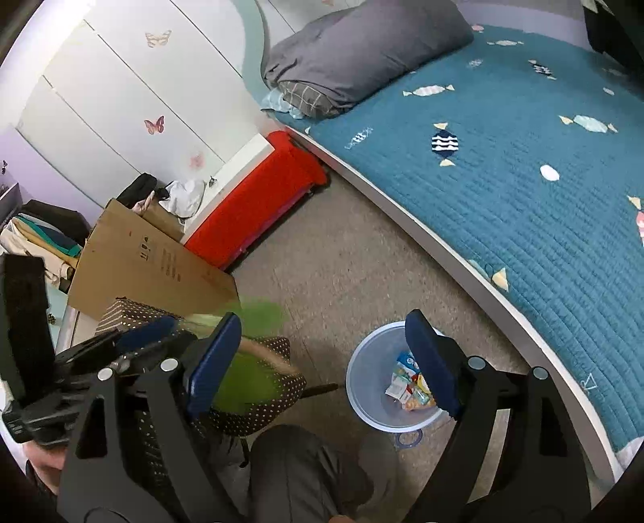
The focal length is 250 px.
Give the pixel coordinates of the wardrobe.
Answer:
(121, 101)

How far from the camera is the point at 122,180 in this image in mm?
1073

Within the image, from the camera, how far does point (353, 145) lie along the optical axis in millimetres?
644

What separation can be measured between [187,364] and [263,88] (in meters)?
1.427

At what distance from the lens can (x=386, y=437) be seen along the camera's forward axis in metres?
0.587

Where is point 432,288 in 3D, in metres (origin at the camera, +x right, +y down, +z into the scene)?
(0.361, 0.132, 0.757)

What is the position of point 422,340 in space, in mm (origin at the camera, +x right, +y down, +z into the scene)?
(41, 38, 91)

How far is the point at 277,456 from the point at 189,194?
124.8 centimetres

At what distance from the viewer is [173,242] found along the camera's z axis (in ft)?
3.504

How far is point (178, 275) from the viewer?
37.03 inches

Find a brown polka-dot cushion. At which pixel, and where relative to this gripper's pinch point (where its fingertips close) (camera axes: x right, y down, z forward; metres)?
(285, 385), offset (-0.065, 0.197, 0.243)

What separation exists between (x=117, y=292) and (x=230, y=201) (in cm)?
67.4

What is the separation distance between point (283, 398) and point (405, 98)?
0.841m

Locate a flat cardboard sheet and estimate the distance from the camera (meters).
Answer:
(149,266), 0.812 meters

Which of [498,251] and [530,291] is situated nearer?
[530,291]

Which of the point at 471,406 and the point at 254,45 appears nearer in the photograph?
the point at 471,406

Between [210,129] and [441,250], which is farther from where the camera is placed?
[210,129]

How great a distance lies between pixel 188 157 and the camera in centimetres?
121.7

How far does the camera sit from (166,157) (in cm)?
115.2

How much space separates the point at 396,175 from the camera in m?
0.503
